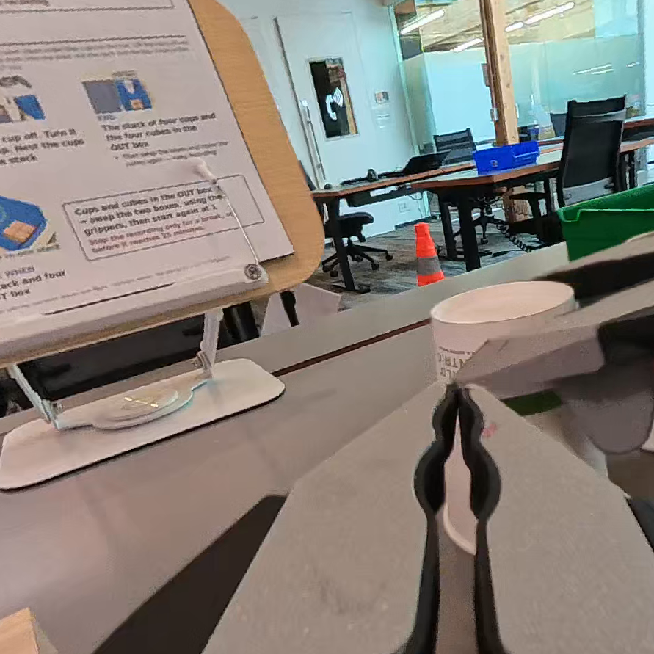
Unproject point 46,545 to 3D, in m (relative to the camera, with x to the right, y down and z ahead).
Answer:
(-0.164, 0.135, 0.385)

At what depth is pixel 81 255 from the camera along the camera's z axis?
46.5cm

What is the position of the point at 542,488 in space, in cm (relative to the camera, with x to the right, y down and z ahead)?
(3.5, 2.6, 8.9)

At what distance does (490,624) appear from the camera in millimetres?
66

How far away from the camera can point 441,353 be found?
25.3cm

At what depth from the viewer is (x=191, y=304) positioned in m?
0.477

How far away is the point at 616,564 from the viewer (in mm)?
72

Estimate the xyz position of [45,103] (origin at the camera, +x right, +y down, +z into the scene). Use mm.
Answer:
(-176, -140, 486)

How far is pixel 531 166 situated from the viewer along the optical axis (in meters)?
2.978

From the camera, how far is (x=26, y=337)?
0.423 meters

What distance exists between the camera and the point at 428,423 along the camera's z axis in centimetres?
11.2

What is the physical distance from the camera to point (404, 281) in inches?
193.96
